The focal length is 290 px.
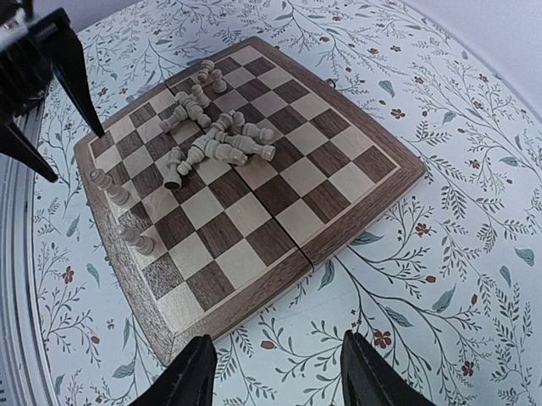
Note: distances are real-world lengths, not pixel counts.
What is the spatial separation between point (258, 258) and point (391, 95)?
0.836ft

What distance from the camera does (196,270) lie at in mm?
221

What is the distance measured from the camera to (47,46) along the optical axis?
127 millimetres

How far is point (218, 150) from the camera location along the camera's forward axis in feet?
0.83

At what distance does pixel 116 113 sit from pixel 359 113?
286 millimetres

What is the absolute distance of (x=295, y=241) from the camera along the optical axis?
22.4cm

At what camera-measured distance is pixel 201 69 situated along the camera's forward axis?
31.7 centimetres

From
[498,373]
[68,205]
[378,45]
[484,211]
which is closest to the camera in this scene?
[498,373]

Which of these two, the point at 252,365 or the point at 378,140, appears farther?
the point at 378,140

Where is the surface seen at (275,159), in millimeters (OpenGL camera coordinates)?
(3, 38, -259)

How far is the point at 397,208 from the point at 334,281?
92 mm

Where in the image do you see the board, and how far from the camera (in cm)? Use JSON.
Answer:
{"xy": [279, 194], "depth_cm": 24.3}

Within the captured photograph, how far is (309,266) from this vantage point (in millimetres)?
215

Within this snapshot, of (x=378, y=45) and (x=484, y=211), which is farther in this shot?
(x=378, y=45)

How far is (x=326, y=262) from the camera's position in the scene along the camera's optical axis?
0.24 metres

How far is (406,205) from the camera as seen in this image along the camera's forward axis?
25.5cm

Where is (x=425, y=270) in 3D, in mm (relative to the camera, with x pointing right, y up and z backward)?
(135, -61, -226)

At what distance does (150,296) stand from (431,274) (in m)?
0.24
